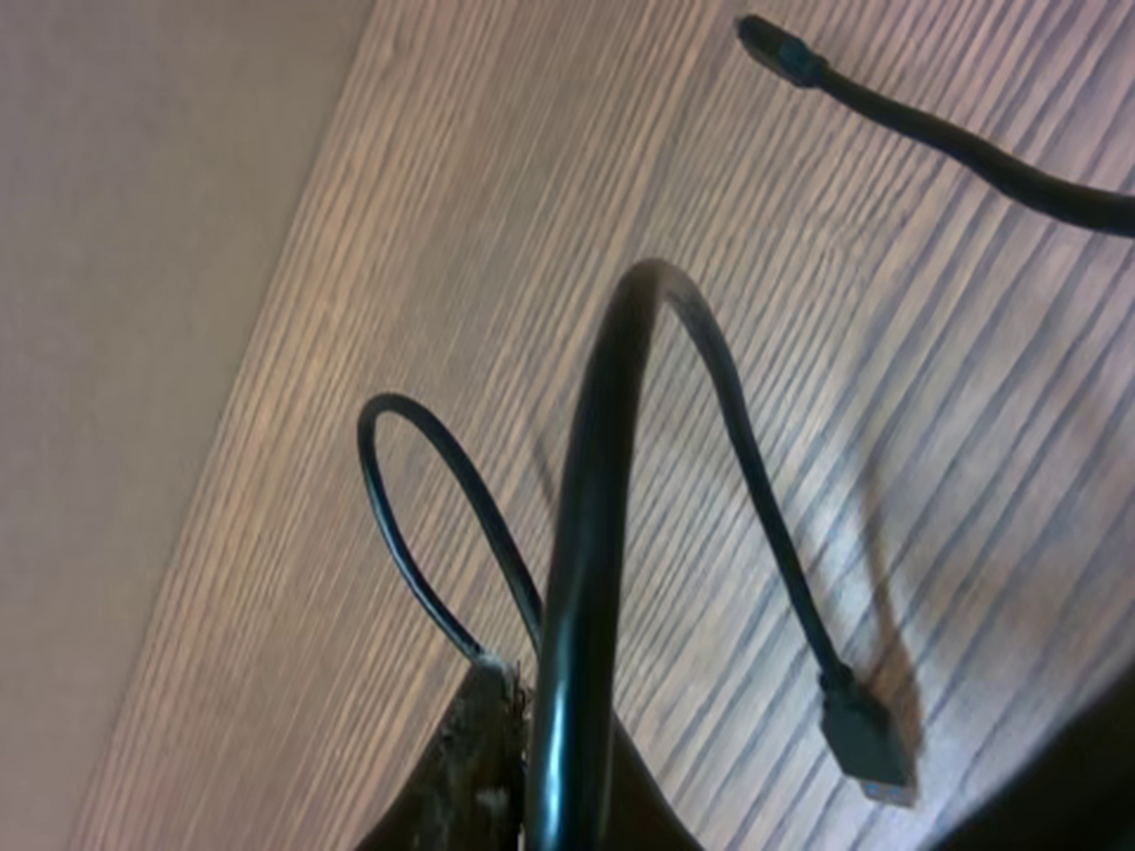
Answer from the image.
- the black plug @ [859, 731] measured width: 18 mm
